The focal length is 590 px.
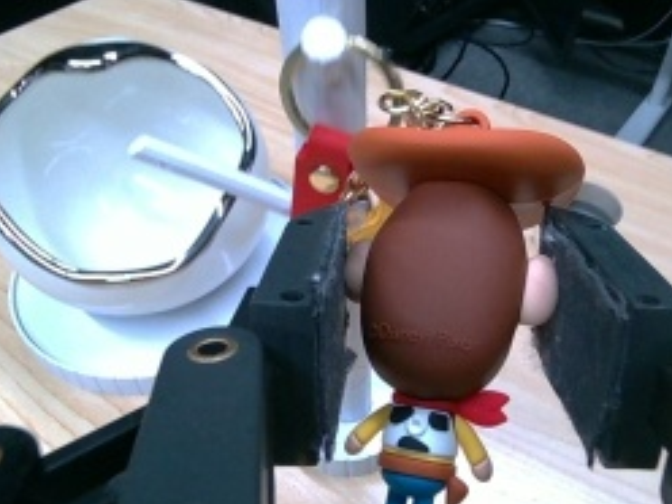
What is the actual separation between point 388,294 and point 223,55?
1.625 feet

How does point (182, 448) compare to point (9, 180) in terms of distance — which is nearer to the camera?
point (182, 448)

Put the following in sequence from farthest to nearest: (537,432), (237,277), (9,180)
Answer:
(237,277) > (9,180) > (537,432)

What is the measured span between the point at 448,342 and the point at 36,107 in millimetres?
276

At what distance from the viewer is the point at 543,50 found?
5.740 feet

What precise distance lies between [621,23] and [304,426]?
2047 millimetres

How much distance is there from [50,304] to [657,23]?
1834 mm

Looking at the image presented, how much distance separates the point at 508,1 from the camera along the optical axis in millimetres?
1838

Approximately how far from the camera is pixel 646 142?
1.411m

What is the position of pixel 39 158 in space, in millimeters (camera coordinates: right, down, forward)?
(-147, -47, 307)

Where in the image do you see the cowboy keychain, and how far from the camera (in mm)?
[445, 304], 87 mm

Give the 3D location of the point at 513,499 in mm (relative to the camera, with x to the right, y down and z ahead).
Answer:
(77, 107, 249)

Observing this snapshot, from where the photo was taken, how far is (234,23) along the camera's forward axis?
22.88 inches

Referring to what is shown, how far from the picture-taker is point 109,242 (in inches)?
13.25

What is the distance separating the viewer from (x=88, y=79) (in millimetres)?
286

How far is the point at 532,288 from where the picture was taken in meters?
0.092

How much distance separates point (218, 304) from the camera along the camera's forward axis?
32.1cm

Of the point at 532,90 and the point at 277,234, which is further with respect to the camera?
the point at 532,90
